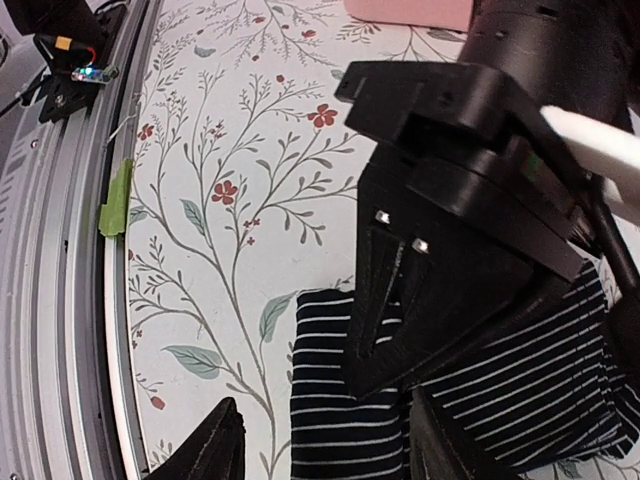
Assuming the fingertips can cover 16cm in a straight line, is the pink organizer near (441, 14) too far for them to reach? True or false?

True.

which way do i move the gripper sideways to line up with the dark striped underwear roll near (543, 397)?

Right.

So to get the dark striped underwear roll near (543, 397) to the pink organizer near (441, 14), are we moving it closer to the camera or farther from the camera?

Farther.

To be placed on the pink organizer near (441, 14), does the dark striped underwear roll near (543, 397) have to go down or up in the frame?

Up.

